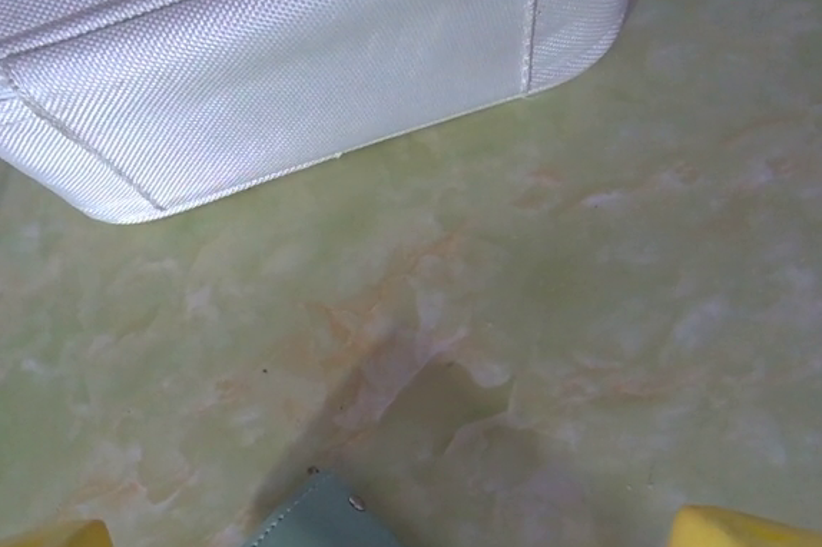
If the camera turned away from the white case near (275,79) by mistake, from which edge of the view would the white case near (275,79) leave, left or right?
left
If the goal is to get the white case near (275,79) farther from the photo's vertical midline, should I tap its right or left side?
right
